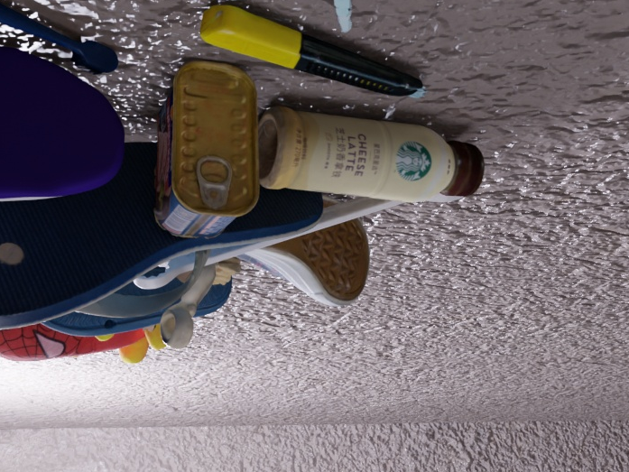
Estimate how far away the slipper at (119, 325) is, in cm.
79.6
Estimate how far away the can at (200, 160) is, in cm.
51.6
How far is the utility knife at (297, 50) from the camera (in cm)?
49.4
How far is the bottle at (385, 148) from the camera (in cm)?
58.2
